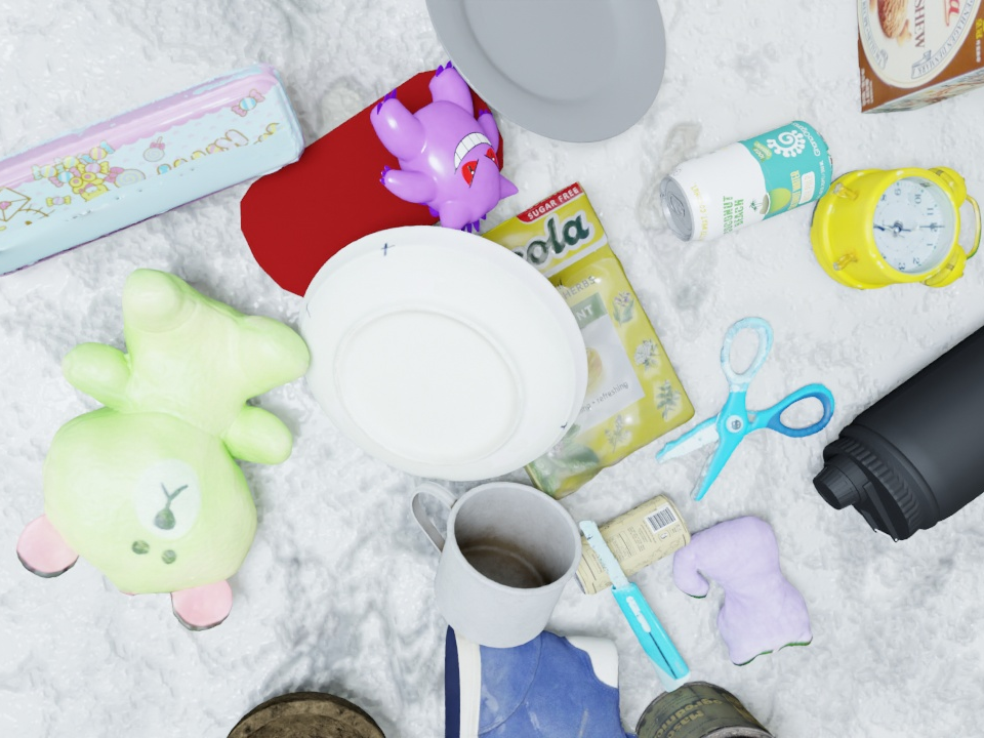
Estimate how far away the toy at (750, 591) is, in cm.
65.1
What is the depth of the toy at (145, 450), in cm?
57.5
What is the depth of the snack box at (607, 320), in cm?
61.9
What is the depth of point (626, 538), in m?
0.618
